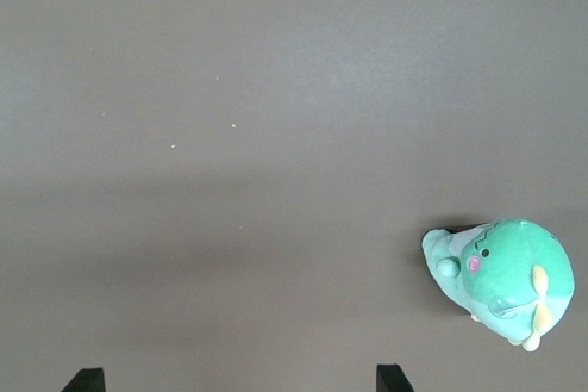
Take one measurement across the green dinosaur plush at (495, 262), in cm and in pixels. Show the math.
Real span: about 14.2 cm
Endpoints: (459, 231), (561, 317)
Span in pixels = sqrt((561 - 459)^2 + (317 - 231)^2) = 133 px
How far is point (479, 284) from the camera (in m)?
0.46
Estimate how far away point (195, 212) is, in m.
0.62
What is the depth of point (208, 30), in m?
0.57
